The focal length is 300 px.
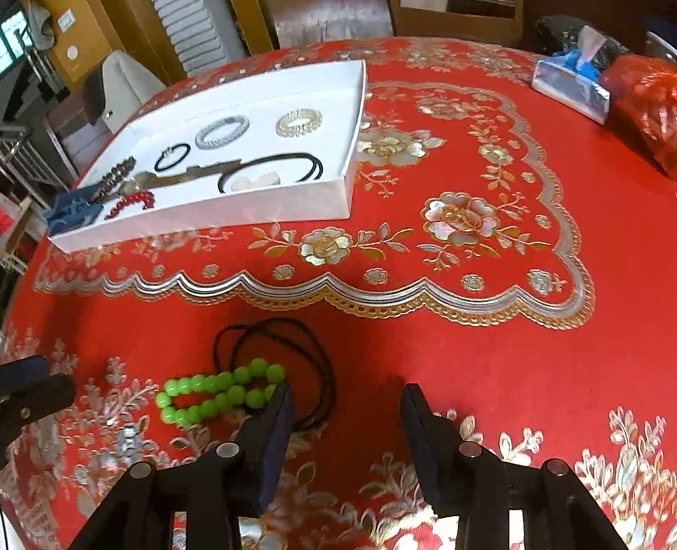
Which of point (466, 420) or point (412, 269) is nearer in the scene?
point (466, 420)

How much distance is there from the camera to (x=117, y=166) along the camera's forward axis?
298 mm

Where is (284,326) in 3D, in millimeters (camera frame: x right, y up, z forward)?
(-28, -26, 153)

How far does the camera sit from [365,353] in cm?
13.9

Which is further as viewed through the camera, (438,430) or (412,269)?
(412,269)

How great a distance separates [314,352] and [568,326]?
0.137 metres

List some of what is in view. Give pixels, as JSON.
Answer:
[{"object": "green bead bracelet", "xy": [219, 394]}]

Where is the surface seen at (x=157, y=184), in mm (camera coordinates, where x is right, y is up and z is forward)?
(-174, 94, 248)

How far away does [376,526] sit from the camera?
9.5 cm

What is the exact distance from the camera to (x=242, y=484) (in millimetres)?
63

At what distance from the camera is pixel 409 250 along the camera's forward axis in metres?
0.165

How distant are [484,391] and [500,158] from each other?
176mm

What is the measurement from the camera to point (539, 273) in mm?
145

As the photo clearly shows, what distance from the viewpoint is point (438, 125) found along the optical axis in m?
0.229

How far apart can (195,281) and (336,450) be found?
5.24 inches

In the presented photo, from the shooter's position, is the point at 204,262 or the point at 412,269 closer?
the point at 412,269

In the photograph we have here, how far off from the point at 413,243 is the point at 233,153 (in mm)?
181

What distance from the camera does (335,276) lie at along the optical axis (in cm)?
16.4
